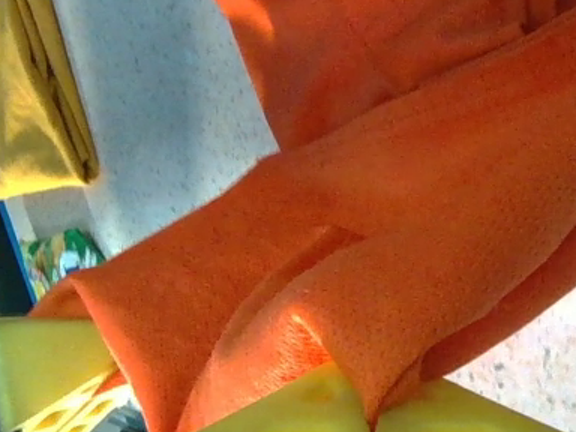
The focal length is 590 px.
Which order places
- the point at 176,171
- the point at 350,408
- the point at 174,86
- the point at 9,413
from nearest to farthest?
the point at 350,408, the point at 9,413, the point at 174,86, the point at 176,171

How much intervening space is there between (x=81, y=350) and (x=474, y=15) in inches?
6.69

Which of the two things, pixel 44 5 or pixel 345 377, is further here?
pixel 44 5

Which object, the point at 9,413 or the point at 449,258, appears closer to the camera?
the point at 449,258

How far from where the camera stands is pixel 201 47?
1.143 ft

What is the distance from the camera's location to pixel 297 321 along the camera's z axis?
0.09m

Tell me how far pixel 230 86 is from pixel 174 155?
88 millimetres

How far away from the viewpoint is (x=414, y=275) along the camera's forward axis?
8.9cm

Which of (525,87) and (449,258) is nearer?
(449,258)

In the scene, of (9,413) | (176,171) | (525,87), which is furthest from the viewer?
(176,171)

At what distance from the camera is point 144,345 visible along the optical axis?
0.18 metres

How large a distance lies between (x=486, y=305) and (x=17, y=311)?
31.47 inches

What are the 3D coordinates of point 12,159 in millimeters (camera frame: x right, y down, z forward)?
(-244, -51, 557)

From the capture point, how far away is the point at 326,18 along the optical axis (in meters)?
0.24

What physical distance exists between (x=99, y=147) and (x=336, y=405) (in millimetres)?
450

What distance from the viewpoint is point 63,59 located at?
483mm

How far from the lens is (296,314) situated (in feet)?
0.30

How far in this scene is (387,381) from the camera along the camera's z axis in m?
0.08

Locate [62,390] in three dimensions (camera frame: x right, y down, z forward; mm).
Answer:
(-68, 53, 193)

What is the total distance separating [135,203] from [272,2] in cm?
25.6

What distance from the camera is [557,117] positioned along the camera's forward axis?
13.3 centimetres

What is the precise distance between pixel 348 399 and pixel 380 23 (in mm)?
179

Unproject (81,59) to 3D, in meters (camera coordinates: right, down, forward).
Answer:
(-0.157, -0.121, 0.466)
